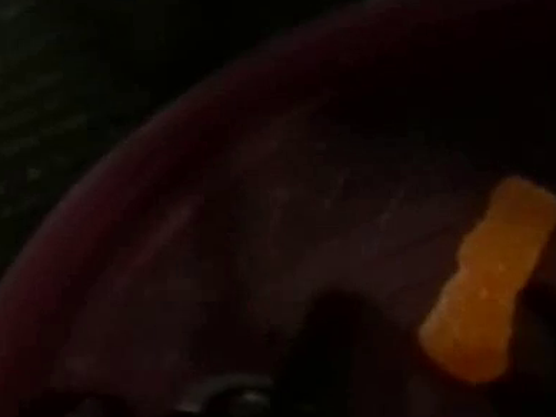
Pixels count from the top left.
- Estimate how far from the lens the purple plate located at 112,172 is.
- Approx. 157 mm.
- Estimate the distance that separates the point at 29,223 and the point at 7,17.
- Approx. 31 mm.
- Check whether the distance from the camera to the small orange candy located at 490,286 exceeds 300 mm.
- No.
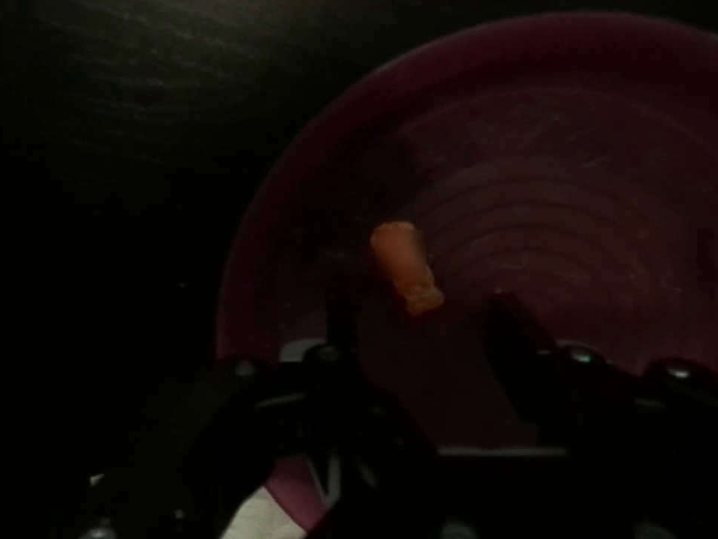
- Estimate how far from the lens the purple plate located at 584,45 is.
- Approx. 150 mm.
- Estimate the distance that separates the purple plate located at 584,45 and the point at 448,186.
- Approx. 50 mm.
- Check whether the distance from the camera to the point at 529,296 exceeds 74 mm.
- Yes.
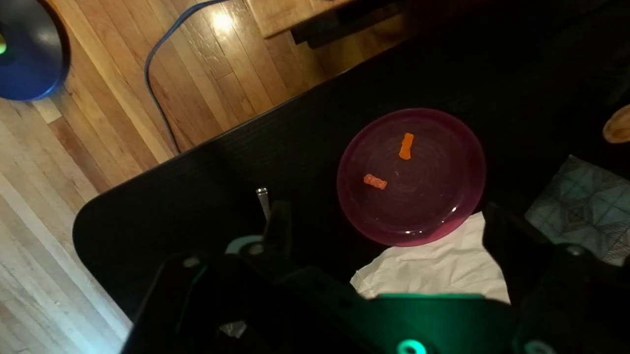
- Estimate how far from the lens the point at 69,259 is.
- Approx. 1398 mm.
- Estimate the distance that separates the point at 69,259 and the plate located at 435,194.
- Approx. 1474 mm.
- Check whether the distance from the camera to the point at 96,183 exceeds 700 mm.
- Yes.
